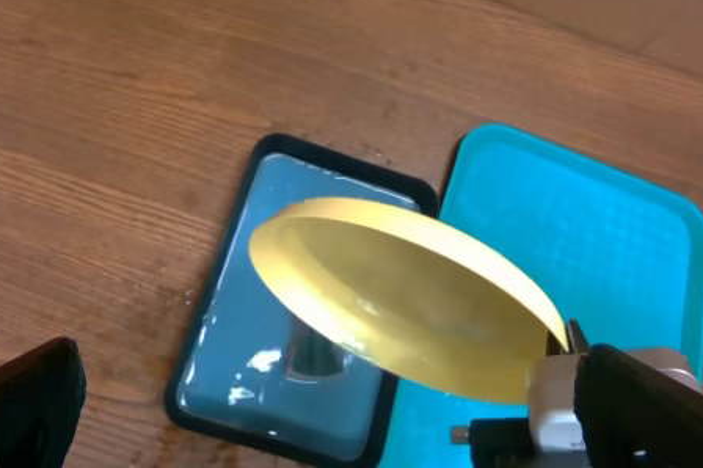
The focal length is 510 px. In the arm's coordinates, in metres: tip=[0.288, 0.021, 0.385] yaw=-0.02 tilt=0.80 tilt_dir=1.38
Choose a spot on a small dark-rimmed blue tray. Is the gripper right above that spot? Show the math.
Small dark-rimmed blue tray: at (239, 327)
Spot straight below the gripper: (252, 360)
Gap right in the image ≈ -0.014 m
Gap up in the image ≈ 0.029 m
Image right, in the arm's axes = (cos(yaw), sin(yaw)) = (cos(-0.02), sin(-0.02)) = (1.000, -0.020)
Image up, in the arm's axes = (-sin(yaw), cos(yaw)) = (0.020, 1.000)
Move = gap right × image right + gap up × image up = -0.014 × (1.000, -0.020) + 0.029 × (0.020, 1.000) = (-0.013, 0.029) m
New position = tip + move = (0.288, 0.021) + (-0.013, 0.029) = (0.275, 0.050) m
Length of the move = √((-0.013)² + 0.029²) = 0.032 m
Lined up (within 0.02 m)? 0.032 ≥ 0.02, so no
